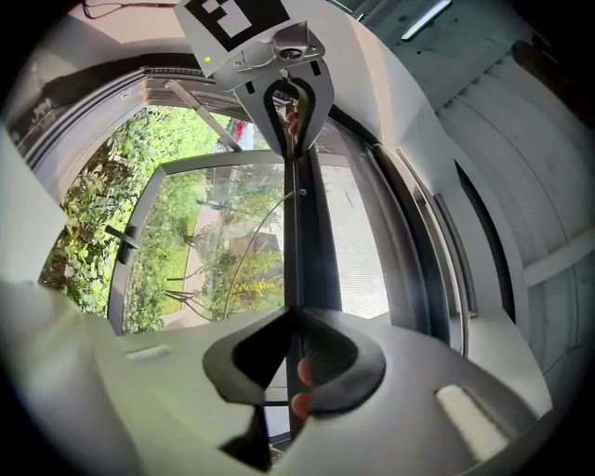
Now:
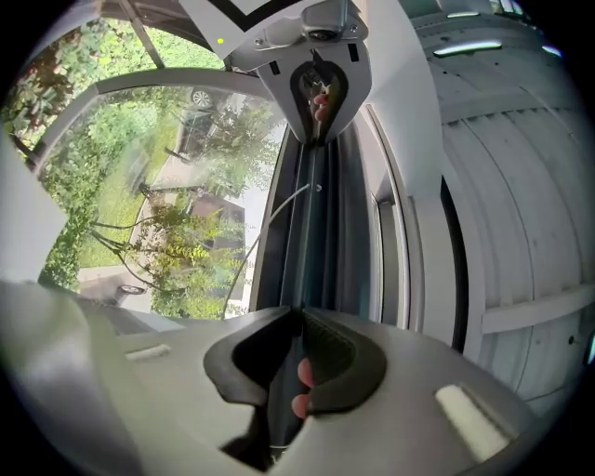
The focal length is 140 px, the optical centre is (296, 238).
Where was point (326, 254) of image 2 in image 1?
[422, 261]
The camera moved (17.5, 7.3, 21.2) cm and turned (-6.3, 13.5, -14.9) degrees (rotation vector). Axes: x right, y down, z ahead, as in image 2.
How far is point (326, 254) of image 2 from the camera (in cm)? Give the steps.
Match in image 1: (422, 261)
Lens distortion: too large to triangulate
Depth ~ 12.2 cm
